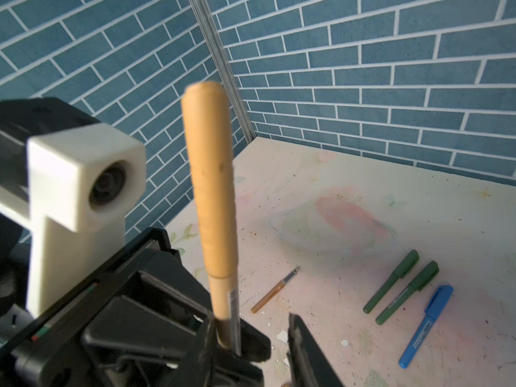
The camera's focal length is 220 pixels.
Which has fewer pixel columns between it and the image's right edge: the blue pen at 442,294 or the bare golden-brown pen at 287,278?
[A] the bare golden-brown pen
[B] the blue pen
-> B
Counting pixel columns from the left edge, does the bare golden-brown pen at 287,278 sit in a lower-numbered column than the blue pen at 442,294?
[A] no
[B] yes
-> B
